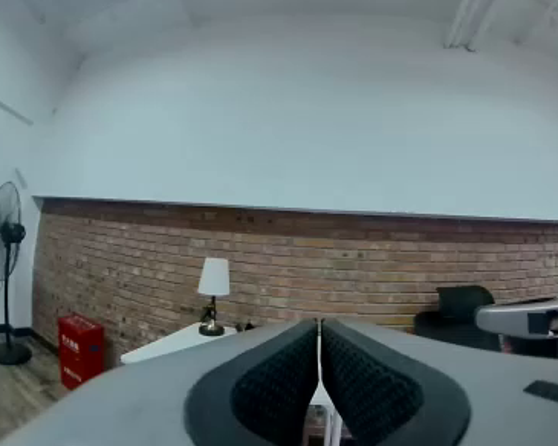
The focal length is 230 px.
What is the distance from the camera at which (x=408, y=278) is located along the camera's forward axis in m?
1.14

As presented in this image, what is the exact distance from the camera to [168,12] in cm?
150.8

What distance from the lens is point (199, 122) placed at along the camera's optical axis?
1415 millimetres

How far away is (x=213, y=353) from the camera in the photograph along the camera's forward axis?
0.08 meters

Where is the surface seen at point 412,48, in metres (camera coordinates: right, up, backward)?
(0.924, 1.265, -1.225)

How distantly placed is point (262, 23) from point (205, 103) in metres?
0.88

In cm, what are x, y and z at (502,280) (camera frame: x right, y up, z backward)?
(132.0, -37.9, -100.3)

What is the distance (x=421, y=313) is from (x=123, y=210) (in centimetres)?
203.9

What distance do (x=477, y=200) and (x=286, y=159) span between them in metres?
1.11

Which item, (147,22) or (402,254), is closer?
(402,254)

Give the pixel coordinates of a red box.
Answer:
(78, 349)

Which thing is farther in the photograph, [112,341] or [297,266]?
[112,341]

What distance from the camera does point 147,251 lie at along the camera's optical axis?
4.879 feet

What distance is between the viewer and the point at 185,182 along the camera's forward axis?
135.4 centimetres

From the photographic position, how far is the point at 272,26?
148.5 cm

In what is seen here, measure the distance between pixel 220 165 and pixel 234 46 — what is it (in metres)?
1.03

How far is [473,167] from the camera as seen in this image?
102.4 centimetres

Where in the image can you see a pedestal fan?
[6,234]

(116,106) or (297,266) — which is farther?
(116,106)
